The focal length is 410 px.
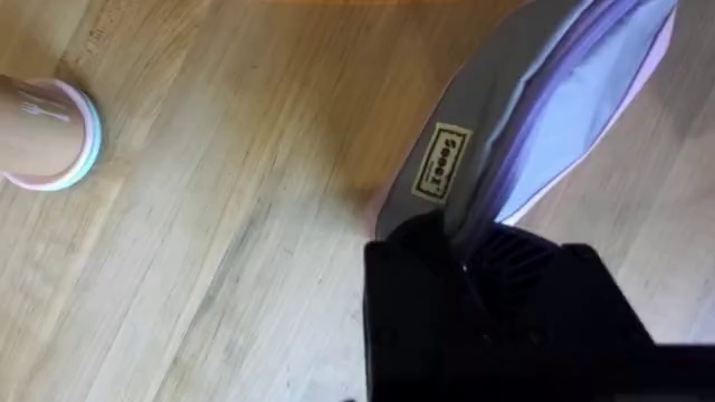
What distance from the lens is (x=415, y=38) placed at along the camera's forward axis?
26.9 cm

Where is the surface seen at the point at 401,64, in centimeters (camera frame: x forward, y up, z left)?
(27.0, 9.4, -3.2)

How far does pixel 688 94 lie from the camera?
245 mm

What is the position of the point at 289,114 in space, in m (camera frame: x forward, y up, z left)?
(0.279, 0.062, 0.044)

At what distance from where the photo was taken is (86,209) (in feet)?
0.972

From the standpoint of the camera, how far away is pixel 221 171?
0.284 meters

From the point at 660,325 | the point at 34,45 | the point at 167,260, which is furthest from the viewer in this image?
the point at 34,45

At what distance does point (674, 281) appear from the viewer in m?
0.241

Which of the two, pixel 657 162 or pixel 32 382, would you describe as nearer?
pixel 657 162

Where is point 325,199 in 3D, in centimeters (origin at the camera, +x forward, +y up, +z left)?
(27.3, 0.4, 1.9)

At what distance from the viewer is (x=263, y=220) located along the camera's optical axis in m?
0.278

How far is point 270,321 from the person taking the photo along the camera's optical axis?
10.78 inches

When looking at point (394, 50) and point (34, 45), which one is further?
point (34, 45)

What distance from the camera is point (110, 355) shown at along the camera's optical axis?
0.289 meters

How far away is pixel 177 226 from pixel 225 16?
6.01 inches

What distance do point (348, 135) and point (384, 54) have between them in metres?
0.060

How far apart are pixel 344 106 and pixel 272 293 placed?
135 mm

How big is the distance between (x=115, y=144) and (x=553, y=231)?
1.004ft

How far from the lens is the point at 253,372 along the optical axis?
27.4 centimetres

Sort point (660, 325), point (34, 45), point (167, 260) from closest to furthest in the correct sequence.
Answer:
point (660, 325), point (167, 260), point (34, 45)

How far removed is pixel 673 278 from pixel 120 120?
379 mm

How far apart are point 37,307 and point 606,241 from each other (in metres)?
0.392

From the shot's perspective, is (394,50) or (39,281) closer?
(394,50)
